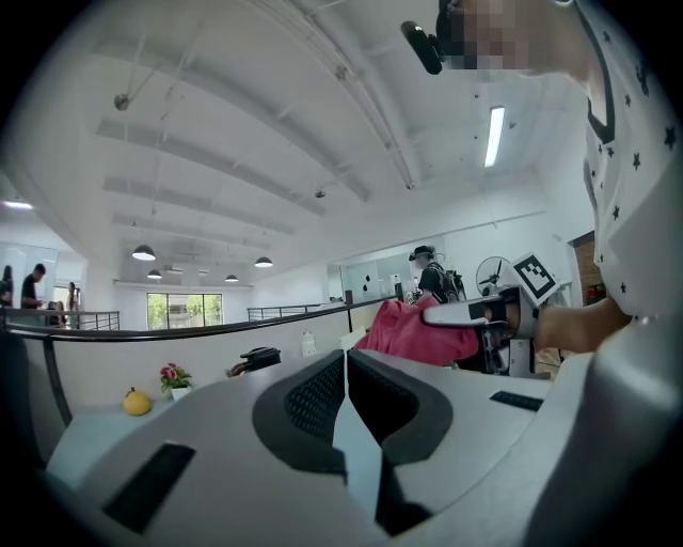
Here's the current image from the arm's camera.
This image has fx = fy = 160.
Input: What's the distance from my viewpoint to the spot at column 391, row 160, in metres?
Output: 2.509 metres.
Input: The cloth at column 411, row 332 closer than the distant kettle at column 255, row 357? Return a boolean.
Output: True
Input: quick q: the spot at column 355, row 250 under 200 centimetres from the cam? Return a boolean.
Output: False
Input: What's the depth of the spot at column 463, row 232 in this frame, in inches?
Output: The spot at column 463, row 232 sits about 111.2 inches away.
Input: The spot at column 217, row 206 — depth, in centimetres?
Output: Estimated at 341.9 centimetres.
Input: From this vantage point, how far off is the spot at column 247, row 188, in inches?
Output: I'd say 124.1 inches.
